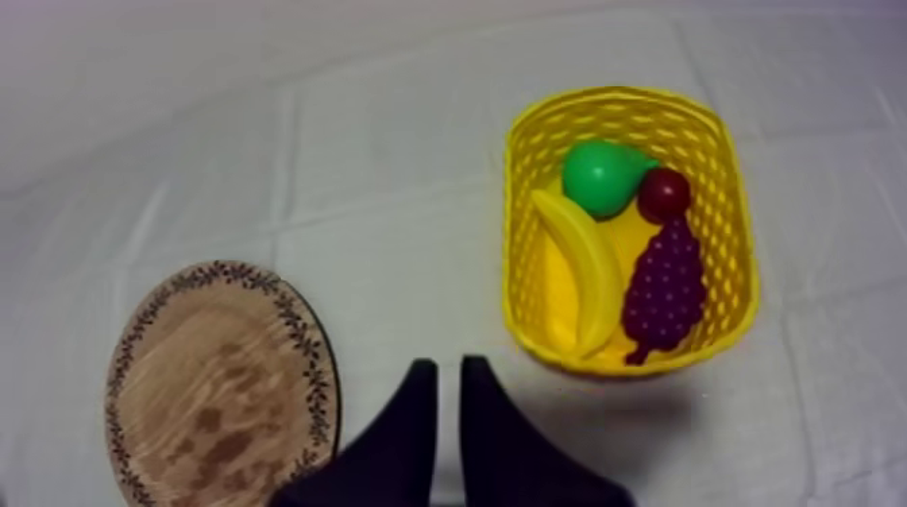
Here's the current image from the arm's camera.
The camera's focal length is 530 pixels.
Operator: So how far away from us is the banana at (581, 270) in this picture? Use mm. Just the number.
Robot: 435
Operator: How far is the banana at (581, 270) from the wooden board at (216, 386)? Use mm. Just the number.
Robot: 366
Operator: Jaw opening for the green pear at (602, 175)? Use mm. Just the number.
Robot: 68
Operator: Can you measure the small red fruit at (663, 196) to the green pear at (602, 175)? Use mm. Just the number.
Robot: 57
